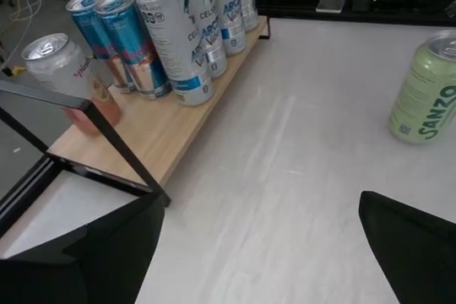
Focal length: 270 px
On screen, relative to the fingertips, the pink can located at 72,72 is higher.
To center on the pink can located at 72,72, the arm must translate left.
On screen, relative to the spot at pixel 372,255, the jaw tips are higher.
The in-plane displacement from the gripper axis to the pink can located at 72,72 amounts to 0.199 m to the left and 0.038 m up.
